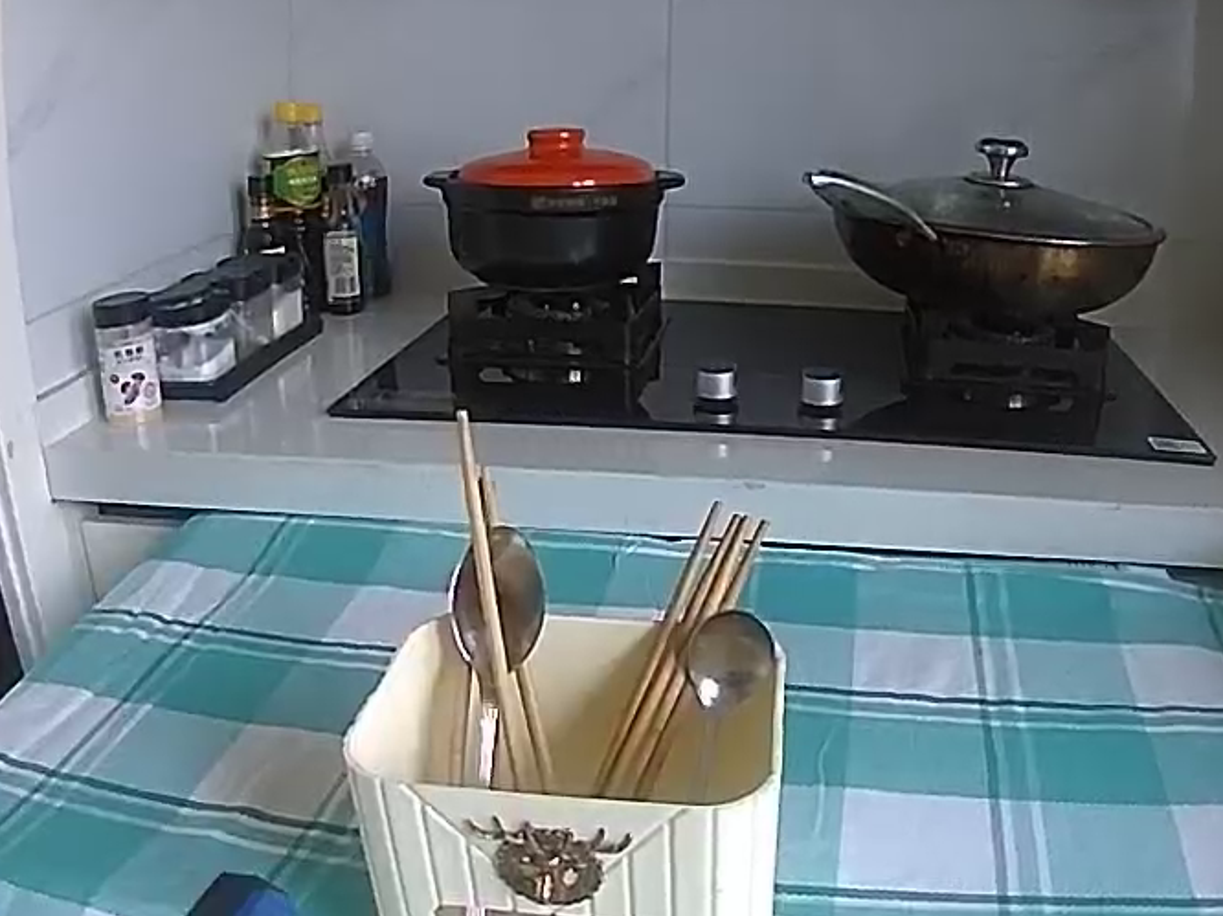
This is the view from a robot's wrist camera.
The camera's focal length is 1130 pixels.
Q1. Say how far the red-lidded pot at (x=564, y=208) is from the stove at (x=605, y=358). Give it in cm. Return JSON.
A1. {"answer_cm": 14}

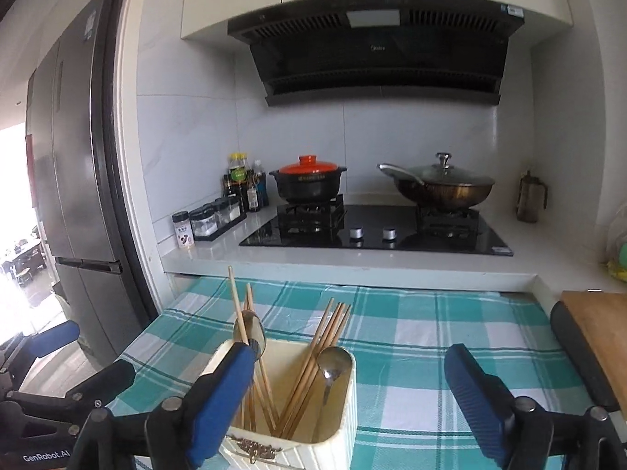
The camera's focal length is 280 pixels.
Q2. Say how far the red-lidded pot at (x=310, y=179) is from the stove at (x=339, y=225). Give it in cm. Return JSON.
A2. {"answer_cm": 17}

